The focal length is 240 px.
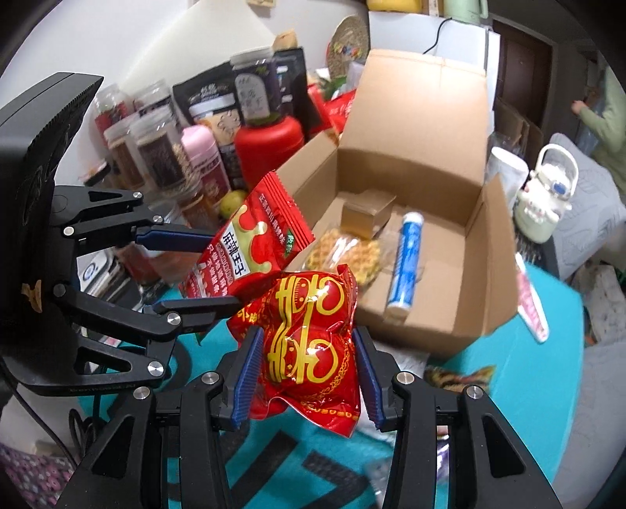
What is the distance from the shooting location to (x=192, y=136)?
30.5 cm

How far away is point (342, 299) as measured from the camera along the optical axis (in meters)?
0.107

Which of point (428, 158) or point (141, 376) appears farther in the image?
point (428, 158)

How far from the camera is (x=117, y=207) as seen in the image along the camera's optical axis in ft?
0.382

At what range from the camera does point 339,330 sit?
4.07 inches

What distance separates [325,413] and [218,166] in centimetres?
39.0

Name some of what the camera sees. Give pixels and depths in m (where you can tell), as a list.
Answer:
- small gold carton [366,213]: 0.272 m
- pink bottle [203,156]: 0.324 m
- crown packet [250,246]: 0.131 m
- blue tube [405,266]: 0.268 m
- red canister [270,150]: 0.285 m
- white kettle [545,199]

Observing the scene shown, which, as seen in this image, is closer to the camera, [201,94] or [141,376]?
[141,376]

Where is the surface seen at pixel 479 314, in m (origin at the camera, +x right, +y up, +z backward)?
(0.157, -0.044, -0.178)

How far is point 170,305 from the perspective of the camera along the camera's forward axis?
103mm

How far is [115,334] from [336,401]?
10.3cm

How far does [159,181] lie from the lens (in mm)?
259

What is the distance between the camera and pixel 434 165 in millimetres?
287

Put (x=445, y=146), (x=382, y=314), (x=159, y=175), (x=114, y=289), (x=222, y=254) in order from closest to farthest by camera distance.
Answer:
(x=222, y=254) → (x=382, y=314) → (x=159, y=175) → (x=445, y=146) → (x=114, y=289)

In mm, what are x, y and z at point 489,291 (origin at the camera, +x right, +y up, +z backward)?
(166, -23, -174)

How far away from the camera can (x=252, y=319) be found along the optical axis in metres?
0.128

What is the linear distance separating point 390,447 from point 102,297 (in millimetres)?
487

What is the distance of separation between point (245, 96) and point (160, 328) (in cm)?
29.3
